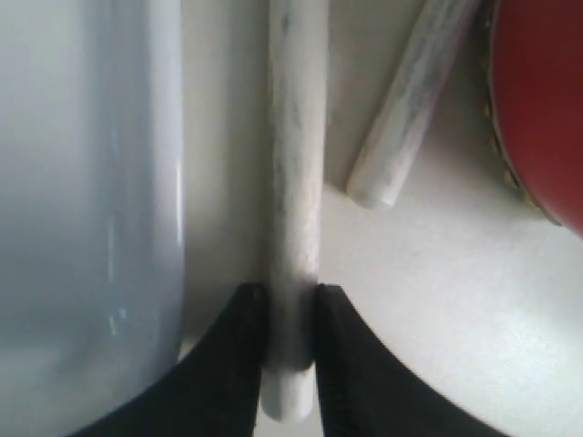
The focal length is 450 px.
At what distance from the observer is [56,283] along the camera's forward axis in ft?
0.351

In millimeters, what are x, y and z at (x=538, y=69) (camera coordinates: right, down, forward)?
(59, -31, 108)

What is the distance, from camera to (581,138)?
102 millimetres

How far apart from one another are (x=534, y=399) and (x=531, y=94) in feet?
0.408

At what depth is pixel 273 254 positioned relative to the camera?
11.0cm

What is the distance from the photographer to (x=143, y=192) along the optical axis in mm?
107

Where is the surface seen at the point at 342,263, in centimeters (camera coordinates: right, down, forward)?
(1.6, 1.9, 13.3)

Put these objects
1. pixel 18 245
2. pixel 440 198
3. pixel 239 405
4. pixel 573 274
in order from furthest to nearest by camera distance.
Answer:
pixel 573 274 > pixel 440 198 > pixel 18 245 > pixel 239 405

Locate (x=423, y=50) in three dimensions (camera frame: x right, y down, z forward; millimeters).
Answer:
(36, -40, 121)

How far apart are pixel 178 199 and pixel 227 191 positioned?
1.4cm

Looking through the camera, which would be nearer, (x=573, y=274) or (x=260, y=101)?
(x=260, y=101)

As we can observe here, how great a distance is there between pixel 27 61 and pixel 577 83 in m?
0.119

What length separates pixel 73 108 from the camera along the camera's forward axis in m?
0.101

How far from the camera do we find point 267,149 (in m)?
0.118

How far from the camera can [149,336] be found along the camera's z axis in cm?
11.2

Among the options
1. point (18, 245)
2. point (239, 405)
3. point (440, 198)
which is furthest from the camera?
point (440, 198)

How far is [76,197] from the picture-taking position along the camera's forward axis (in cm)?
10.4

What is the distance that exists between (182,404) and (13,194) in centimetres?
6.5

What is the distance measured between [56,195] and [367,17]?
0.294 ft

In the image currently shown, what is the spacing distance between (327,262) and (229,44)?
0.216 feet

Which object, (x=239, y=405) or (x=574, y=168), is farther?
(x=574, y=168)

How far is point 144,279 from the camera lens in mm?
110

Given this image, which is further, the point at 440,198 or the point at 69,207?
the point at 440,198
